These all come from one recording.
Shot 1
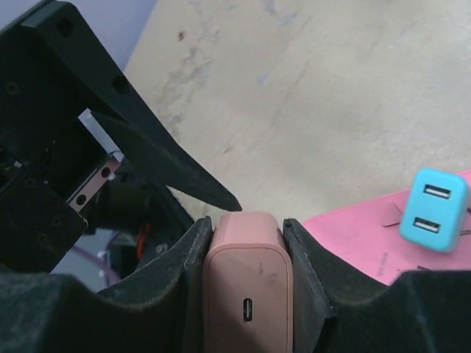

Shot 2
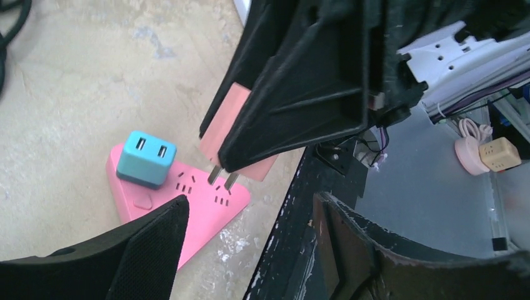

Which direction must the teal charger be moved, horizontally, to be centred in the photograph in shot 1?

Left

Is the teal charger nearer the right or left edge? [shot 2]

Left

